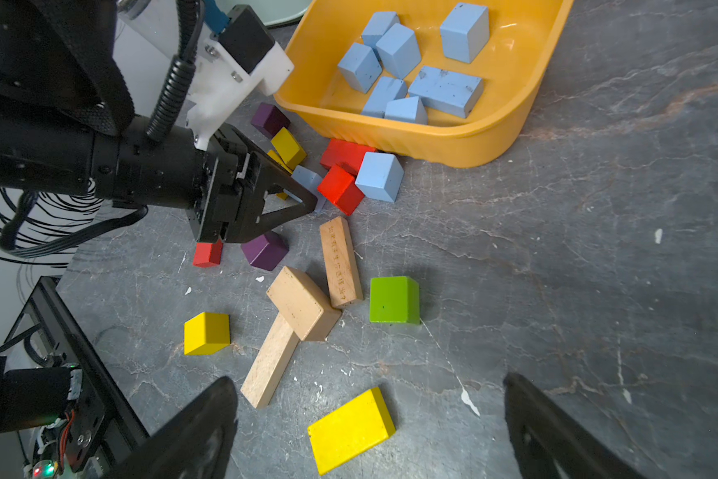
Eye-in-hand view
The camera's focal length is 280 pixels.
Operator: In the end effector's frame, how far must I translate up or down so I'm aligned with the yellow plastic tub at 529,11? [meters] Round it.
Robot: up by 0.14m
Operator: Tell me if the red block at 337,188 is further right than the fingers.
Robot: no
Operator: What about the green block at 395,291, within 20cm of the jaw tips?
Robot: yes
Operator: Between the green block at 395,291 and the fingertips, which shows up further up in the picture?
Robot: the green block at 395,291
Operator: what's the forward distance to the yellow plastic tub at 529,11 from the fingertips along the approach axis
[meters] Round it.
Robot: around 0.22m
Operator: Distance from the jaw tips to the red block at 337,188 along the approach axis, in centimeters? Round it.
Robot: around 18cm
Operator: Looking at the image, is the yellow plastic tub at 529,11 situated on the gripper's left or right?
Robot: right
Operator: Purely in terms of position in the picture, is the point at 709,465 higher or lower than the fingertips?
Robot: lower
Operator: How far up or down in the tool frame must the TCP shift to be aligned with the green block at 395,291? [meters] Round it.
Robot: down by 0.04m
